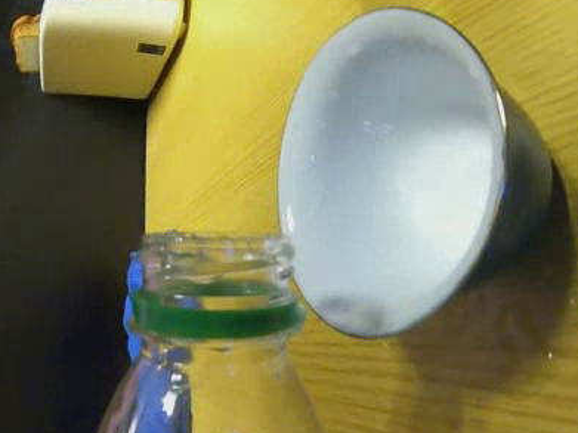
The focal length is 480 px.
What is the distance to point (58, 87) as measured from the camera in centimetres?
55.4

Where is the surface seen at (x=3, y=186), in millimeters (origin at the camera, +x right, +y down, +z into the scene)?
(-328, -54, 491)

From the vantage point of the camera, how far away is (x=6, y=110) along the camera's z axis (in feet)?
1.719

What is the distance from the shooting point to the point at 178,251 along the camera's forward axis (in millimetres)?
87

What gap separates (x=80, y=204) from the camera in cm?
55.0

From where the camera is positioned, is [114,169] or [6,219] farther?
[114,169]

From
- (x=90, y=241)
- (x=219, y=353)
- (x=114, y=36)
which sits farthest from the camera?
(x=90, y=241)

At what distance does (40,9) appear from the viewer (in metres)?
0.600

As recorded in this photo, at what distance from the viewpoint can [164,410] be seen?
0.263 feet

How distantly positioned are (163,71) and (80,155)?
16.7 cm

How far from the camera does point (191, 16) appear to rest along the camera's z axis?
0.482 metres

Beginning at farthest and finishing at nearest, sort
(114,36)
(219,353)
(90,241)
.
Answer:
(90,241), (114,36), (219,353)

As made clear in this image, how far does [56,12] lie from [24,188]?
241 mm

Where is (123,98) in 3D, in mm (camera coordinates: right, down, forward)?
(-214, -190, 605)

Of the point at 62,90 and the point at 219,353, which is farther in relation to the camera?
the point at 62,90

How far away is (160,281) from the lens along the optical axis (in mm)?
86

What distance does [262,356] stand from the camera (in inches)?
3.46

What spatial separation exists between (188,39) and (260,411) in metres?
0.489

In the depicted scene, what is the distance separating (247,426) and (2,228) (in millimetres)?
503

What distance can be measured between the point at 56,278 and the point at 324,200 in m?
0.480

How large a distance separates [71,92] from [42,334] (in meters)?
0.358

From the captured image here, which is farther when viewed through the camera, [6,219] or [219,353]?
[6,219]

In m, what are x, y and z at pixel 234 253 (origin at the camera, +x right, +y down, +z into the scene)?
(-0.010, 0.008, 0.088)
